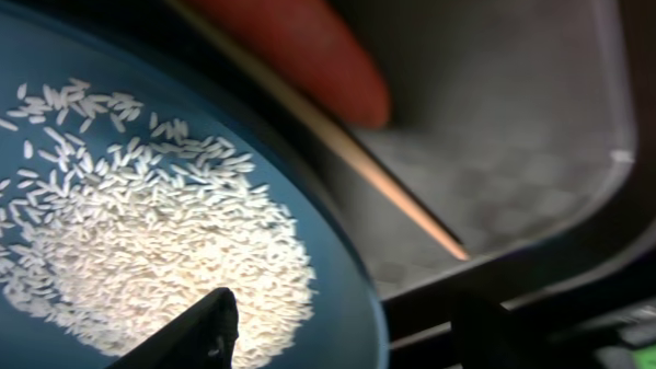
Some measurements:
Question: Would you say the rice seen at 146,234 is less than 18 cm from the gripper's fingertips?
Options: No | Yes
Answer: Yes

